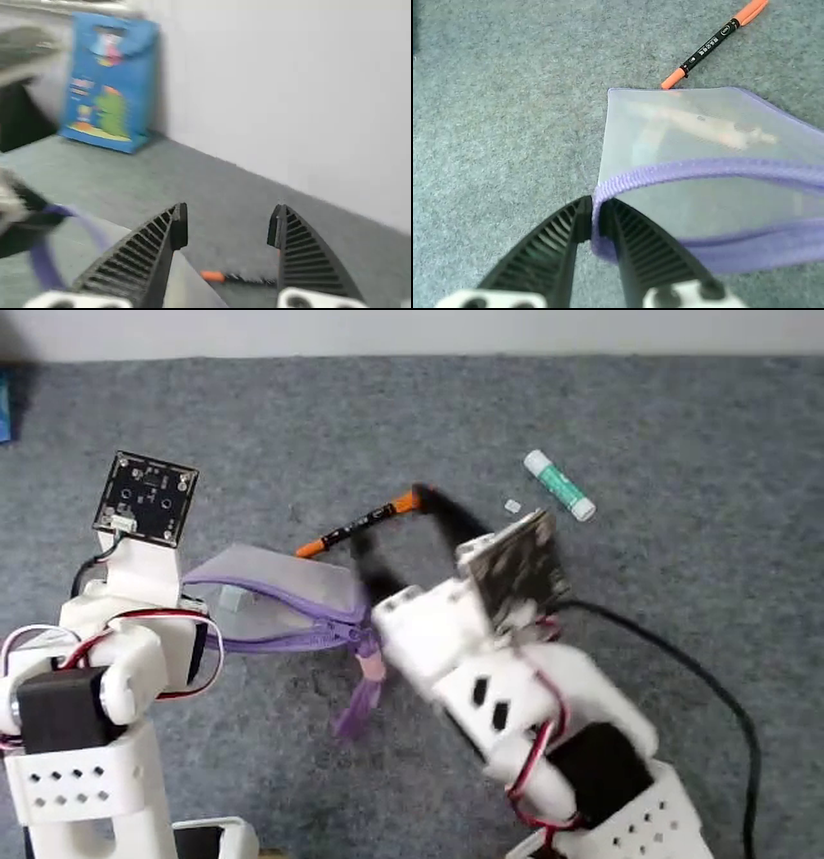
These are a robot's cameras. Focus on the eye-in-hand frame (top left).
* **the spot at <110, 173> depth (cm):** 53
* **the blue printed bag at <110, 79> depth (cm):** 61
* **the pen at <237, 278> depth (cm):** 36
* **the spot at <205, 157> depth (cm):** 57
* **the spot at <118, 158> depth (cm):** 57
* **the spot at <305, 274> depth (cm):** 8
